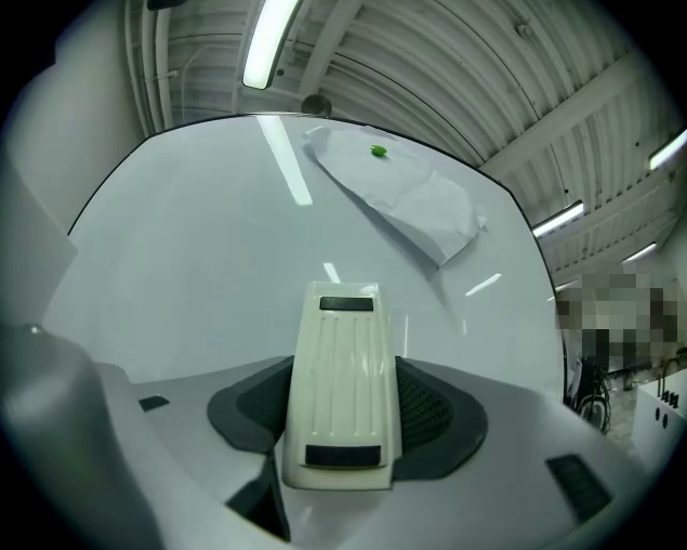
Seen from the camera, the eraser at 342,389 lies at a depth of 69mm.
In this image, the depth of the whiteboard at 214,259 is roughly 127mm.
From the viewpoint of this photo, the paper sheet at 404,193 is 191mm away.
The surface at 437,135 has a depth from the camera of 1042mm.
